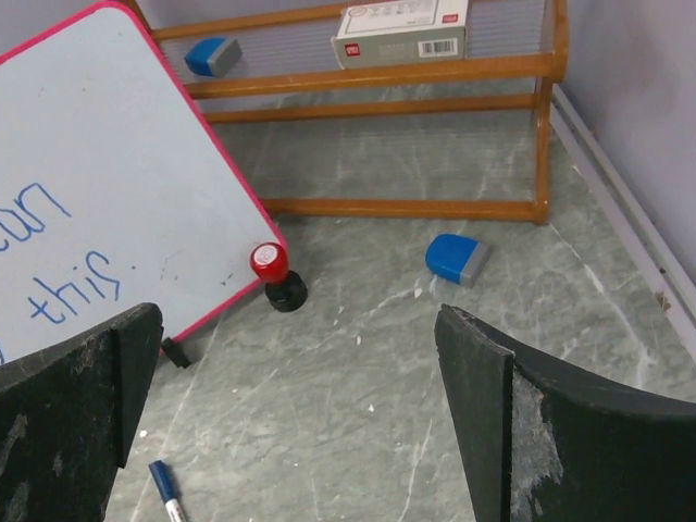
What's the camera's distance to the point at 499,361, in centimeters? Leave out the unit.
9.8

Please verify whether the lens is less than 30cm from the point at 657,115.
no

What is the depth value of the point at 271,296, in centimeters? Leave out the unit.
47.9

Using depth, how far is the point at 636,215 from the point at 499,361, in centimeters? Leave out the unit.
45.7

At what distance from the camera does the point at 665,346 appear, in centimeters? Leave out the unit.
39.6

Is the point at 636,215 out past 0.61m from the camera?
no

